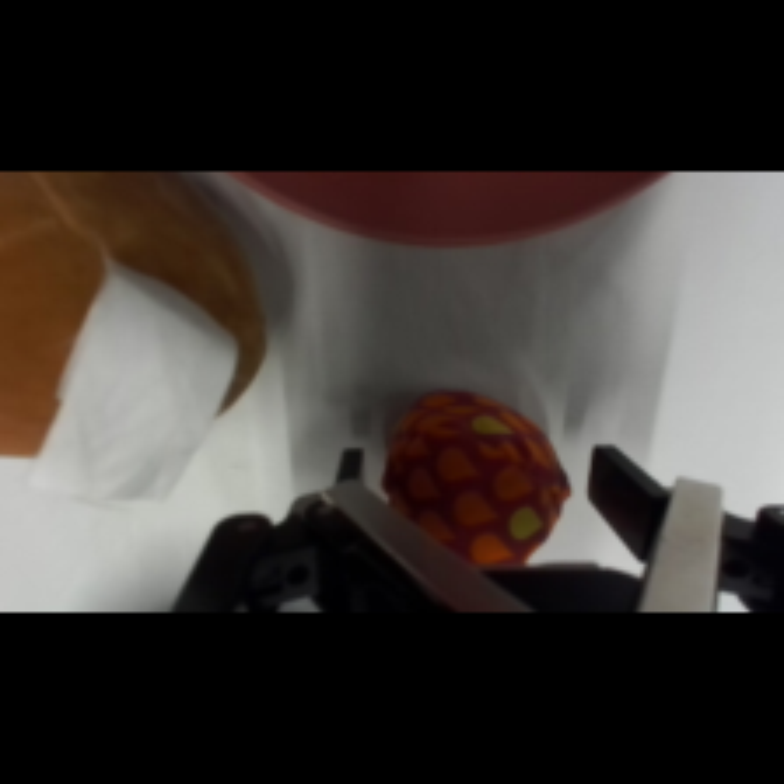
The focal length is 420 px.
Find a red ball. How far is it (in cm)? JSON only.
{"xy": [477, 477], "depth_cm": 12.0}
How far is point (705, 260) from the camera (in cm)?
15.3
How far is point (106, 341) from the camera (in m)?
0.069
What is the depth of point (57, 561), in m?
0.179
